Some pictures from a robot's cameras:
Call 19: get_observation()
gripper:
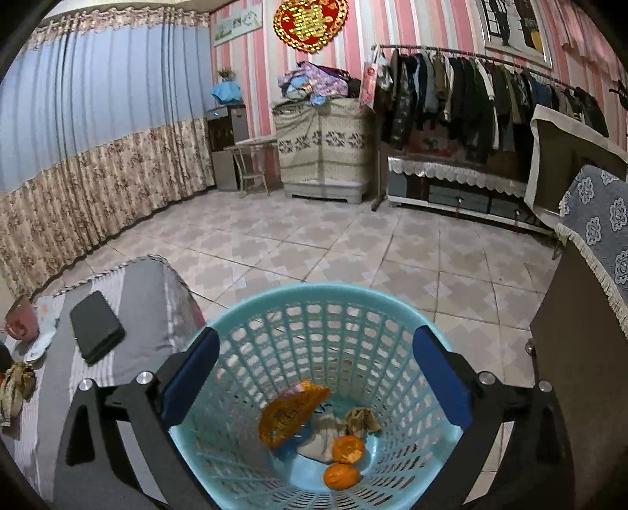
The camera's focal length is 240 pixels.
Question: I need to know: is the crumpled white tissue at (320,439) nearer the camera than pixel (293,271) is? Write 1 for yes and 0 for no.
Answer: 1

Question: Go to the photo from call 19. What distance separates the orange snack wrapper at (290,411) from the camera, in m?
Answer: 0.298

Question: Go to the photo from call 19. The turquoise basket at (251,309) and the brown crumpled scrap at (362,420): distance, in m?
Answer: 0.241

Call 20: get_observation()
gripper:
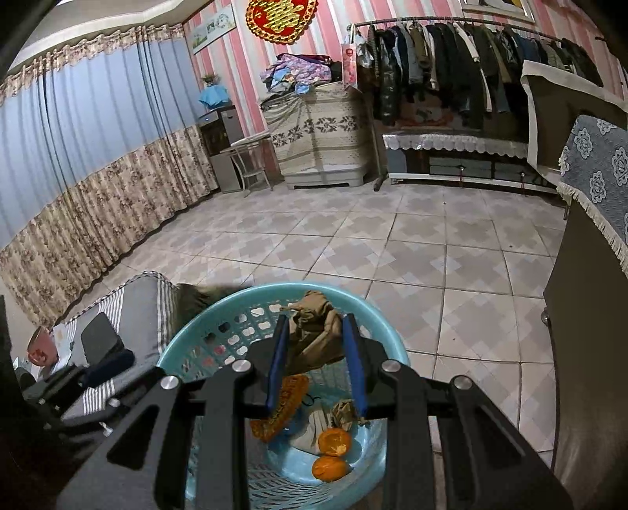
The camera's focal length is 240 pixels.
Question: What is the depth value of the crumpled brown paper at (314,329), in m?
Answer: 0.117

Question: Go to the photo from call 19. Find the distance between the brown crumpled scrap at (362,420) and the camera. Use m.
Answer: 0.300

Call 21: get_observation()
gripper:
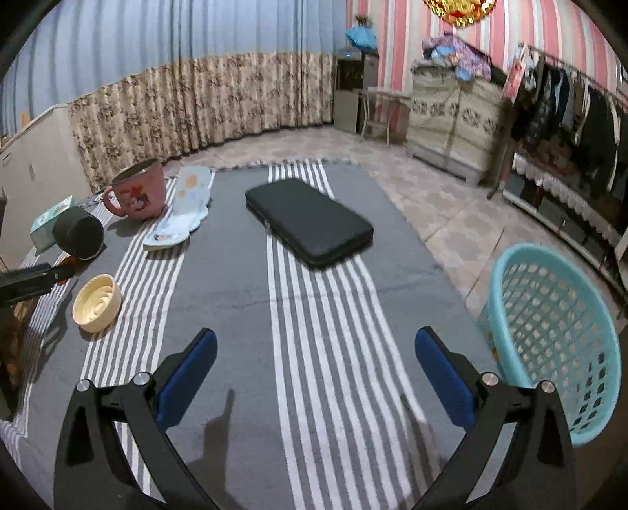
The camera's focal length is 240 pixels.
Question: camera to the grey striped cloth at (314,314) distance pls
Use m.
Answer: 0.178

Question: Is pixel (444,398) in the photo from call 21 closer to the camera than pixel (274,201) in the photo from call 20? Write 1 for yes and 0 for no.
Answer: 1

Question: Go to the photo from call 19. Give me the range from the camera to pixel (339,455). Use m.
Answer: 0.253

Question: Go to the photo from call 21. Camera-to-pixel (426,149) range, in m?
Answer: 1.746

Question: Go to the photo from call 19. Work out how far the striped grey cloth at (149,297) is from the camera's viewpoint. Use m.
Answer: 0.296

